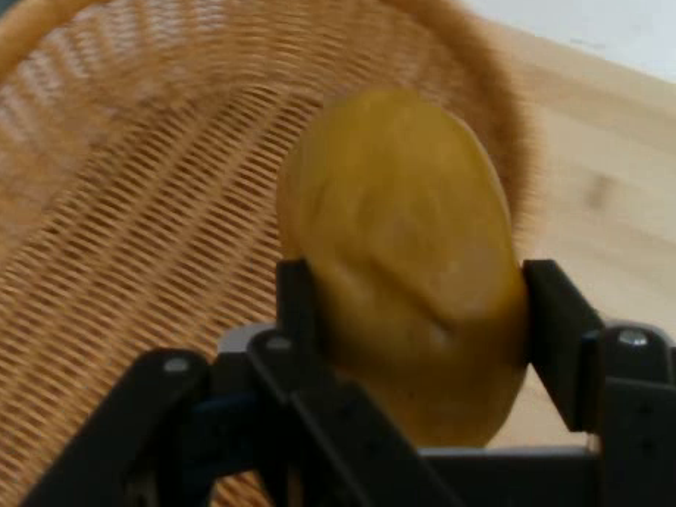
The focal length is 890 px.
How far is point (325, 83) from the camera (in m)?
0.464
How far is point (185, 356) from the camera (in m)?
0.134
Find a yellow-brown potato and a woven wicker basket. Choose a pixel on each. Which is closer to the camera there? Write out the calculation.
Yellow-brown potato: pixel (394, 209), depth: about 17.1 cm
Woven wicker basket: pixel (65, 216), depth: about 43.8 cm
Depths: 17.1 < 43.8
Closer to the camera: yellow-brown potato
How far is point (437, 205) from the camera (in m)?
0.171
